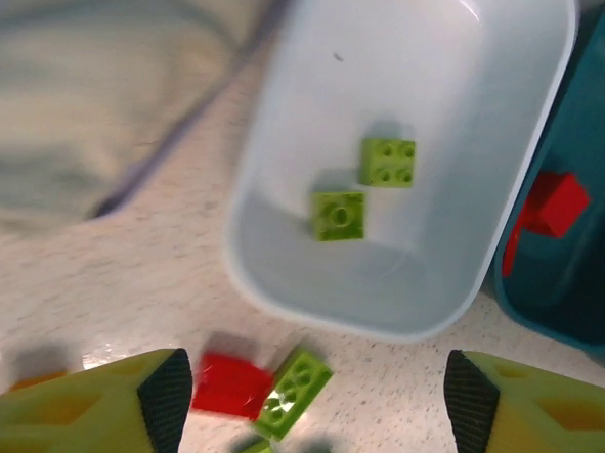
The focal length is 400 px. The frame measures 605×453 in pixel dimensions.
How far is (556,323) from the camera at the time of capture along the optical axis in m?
0.30

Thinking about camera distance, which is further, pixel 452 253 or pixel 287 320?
pixel 287 320

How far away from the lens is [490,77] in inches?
10.88

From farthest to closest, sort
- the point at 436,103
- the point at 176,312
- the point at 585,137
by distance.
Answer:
the point at 585,137
the point at 436,103
the point at 176,312

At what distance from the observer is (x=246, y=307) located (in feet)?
0.89

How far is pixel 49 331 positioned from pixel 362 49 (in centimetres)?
26.4

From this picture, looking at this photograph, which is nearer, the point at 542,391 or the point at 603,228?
the point at 542,391

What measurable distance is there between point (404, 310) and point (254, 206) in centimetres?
11.6

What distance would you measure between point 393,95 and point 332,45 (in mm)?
54

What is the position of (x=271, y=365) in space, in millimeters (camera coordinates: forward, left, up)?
(285, 22, -99)

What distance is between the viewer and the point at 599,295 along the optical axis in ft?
1.07

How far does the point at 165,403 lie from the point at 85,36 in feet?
0.56

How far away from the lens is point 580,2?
30.4 cm

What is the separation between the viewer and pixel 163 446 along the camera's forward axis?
0.265ft

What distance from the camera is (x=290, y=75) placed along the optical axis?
0.827 ft

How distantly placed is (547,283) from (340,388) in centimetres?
20.3

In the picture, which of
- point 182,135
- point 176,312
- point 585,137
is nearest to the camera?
point 182,135

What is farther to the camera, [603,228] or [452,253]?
[603,228]

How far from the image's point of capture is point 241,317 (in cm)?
27.3

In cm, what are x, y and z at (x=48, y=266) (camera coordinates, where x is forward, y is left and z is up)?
(23.4, 14.8, -2.3)

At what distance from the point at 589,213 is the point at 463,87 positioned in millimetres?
174

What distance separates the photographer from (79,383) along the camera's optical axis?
2.82 inches

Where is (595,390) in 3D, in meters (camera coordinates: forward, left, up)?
(0.068, -0.051, -0.029)
